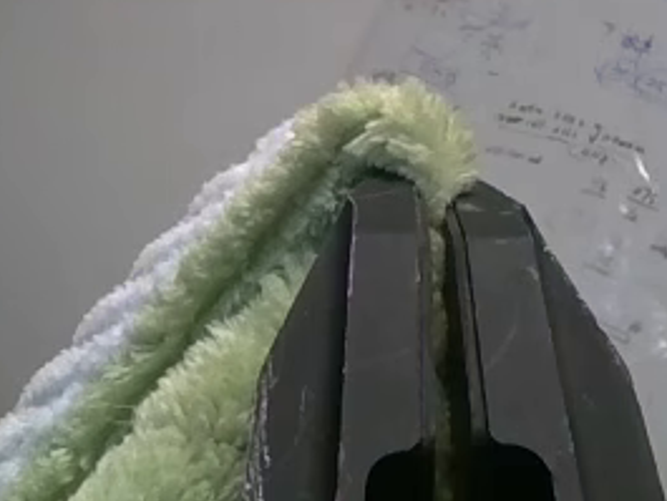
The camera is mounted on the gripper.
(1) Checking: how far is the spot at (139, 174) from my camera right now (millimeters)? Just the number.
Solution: 1206
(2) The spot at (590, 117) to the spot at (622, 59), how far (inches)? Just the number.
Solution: 2.7
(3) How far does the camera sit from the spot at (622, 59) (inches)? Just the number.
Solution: 38.3
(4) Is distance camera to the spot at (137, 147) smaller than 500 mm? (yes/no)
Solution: no
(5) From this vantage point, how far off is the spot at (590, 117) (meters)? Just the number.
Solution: 0.977
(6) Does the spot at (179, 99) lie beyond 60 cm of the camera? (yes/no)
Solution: yes
